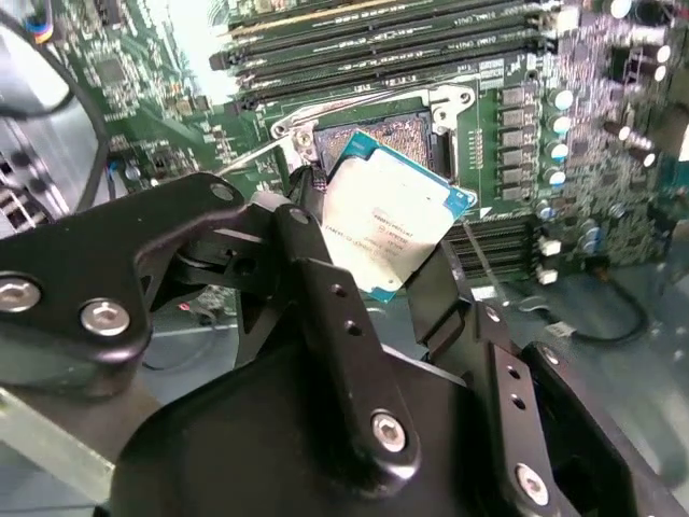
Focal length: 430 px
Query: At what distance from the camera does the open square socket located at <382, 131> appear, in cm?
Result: That's 22 cm.
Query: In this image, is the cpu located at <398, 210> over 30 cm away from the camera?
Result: No
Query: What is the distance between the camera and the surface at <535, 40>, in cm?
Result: Roughly 19 cm.
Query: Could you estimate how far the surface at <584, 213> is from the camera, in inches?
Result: The surface at <584, 213> sits about 9 in away.
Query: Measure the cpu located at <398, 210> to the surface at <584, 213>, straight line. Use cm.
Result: 15 cm or so.
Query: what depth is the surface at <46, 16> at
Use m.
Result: The camera is 0.18 m from the surface at <46, 16>.
